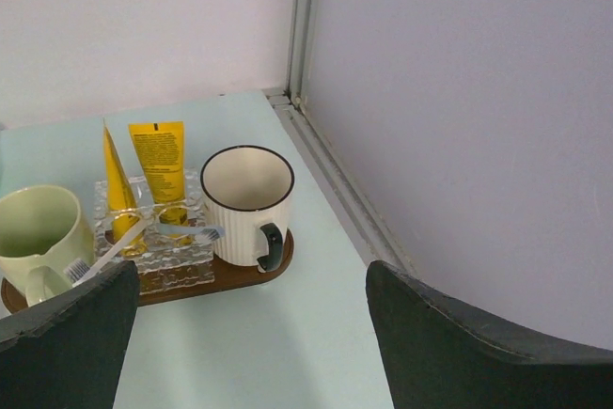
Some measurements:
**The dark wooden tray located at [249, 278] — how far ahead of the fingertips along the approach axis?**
14.5 centimetres.

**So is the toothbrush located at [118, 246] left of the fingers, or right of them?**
Left.

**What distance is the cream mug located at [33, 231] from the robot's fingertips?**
32.6 centimetres.

